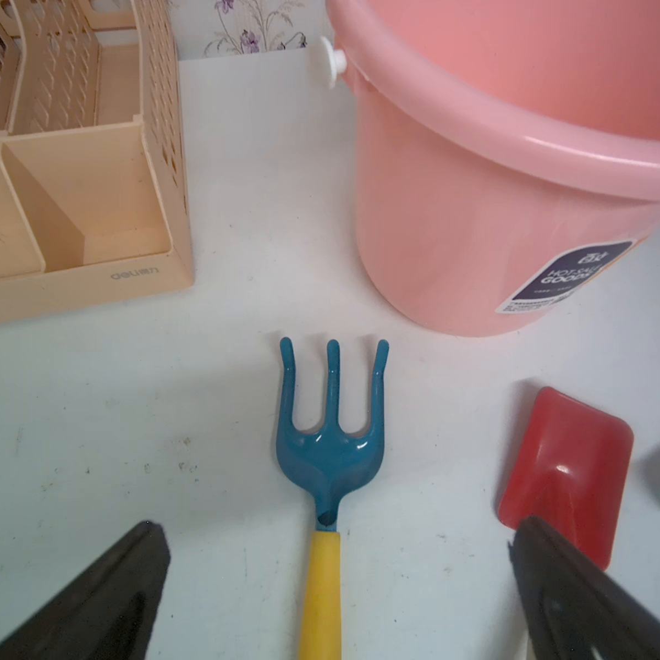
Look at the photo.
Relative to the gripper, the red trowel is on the right.
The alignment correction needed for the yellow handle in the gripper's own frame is 11 millimetres to the left and 133 millimetres down.
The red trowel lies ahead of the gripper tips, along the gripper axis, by 119 millimetres.
